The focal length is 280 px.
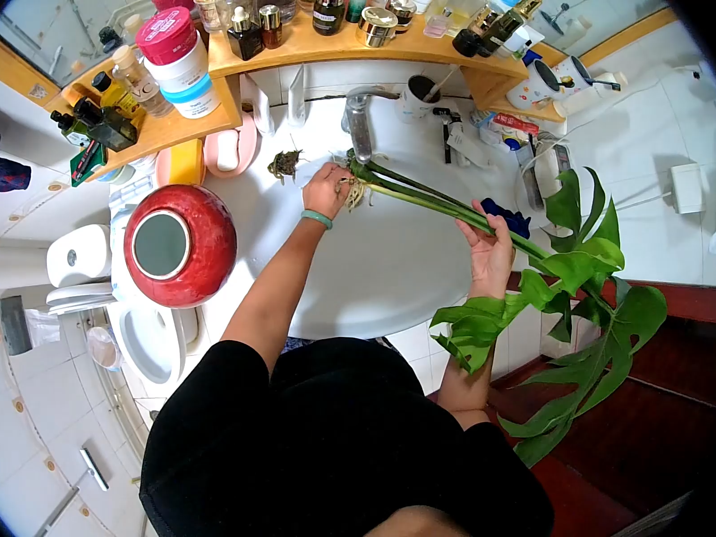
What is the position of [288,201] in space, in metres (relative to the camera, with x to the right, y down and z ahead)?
(-0.157, -0.153, 0.600)

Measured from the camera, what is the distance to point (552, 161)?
1.775 feet

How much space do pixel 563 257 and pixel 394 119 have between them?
49.7 centimetres

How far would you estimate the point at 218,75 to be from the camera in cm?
21.5

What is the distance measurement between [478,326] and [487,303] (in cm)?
5.2

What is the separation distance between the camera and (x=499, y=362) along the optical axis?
1.681m

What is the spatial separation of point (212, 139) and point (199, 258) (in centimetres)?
28.6

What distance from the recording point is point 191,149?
44.2 cm

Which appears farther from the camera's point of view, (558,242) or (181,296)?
(558,242)

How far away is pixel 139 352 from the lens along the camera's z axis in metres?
0.930

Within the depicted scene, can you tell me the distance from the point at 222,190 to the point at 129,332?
38.63 inches

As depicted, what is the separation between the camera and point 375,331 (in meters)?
0.566

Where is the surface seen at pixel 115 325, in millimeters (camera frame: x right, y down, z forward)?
(-1076, 262, 855)

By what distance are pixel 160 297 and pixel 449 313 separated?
0.479 m

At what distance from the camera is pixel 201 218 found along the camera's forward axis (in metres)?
0.347

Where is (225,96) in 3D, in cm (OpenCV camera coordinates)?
(-16.0, -21.3, 26.1)

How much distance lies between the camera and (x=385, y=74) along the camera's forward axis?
471 mm

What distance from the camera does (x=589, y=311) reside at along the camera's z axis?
1.349 ft

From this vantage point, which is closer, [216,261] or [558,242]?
[216,261]

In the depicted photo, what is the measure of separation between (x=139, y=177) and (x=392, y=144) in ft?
1.987
